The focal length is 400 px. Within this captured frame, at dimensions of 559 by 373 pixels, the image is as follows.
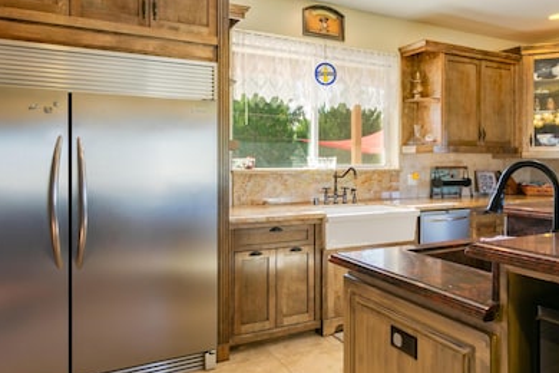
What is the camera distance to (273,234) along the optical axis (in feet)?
8.97

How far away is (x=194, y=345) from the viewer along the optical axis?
7.99 ft

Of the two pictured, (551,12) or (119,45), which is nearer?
(119,45)

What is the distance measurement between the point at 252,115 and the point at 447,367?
263 centimetres

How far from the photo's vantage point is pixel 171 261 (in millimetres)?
2321

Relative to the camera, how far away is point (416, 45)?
3.78 m

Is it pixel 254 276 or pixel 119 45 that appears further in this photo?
pixel 254 276

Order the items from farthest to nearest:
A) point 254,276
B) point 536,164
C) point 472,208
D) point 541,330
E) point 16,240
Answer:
point 472,208
point 254,276
point 16,240
point 536,164
point 541,330

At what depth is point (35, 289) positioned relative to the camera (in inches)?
79.6

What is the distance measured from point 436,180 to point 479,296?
3.49m

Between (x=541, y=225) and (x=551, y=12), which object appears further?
(x=551, y=12)

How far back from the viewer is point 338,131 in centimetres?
376

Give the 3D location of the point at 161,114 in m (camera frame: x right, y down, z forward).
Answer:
(-0.68, -0.42, 2.24)

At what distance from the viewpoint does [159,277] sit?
230 centimetres

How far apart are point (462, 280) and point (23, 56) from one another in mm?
2170

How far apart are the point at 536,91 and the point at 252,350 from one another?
384 centimetres

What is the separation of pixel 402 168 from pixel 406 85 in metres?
0.84

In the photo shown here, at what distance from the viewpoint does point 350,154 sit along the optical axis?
151 inches

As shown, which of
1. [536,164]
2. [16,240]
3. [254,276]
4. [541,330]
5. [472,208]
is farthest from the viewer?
[472,208]

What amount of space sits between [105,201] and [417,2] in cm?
309

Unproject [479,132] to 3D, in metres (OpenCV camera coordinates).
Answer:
(2.00, -0.55, 4.03)

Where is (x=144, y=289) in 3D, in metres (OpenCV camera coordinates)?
(-0.77, 0.57, 2.27)

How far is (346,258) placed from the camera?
1.37 m
